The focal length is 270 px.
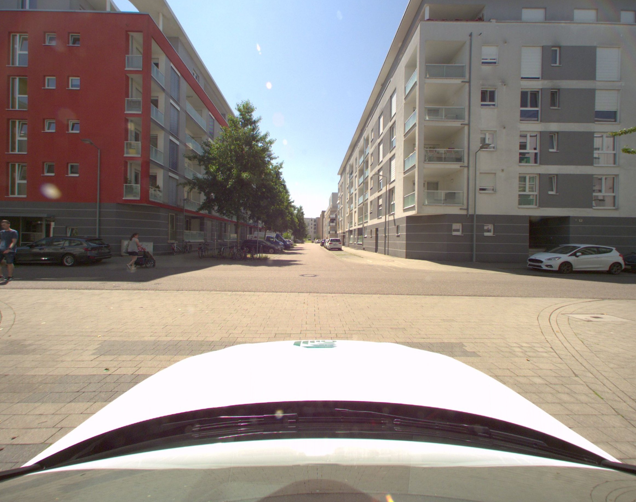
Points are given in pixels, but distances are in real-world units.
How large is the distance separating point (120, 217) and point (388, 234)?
817 inches

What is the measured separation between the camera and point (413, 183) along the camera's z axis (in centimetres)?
2043

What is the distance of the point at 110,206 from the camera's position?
17.0m

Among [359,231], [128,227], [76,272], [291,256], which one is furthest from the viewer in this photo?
[359,231]

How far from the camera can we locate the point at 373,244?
2998 cm

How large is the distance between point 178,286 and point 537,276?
14.5m

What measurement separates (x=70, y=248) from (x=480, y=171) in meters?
23.9

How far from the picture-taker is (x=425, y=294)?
766 cm

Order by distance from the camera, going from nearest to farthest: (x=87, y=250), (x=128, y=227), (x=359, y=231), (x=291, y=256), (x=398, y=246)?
1. (x=87, y=250)
2. (x=128, y=227)
3. (x=398, y=246)
4. (x=291, y=256)
5. (x=359, y=231)

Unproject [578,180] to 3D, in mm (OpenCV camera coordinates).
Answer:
(17225, -4664, 17838)

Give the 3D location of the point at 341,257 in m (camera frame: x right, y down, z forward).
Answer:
(1.91, 0.47, 21.97)

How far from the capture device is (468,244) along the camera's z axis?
17.9 meters

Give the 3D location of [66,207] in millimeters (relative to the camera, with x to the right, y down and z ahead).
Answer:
(-16604, -2826, 16961)

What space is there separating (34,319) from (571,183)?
86.1 ft

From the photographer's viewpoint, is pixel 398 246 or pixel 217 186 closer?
pixel 217 186

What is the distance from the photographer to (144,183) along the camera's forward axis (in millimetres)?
17059

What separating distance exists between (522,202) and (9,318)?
2416 centimetres

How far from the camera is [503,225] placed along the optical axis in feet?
58.6

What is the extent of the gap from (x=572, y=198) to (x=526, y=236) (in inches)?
154

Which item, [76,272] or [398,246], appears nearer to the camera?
[76,272]

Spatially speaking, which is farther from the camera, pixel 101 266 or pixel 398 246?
pixel 398 246

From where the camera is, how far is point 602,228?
1806 centimetres

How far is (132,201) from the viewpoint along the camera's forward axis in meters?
17.1
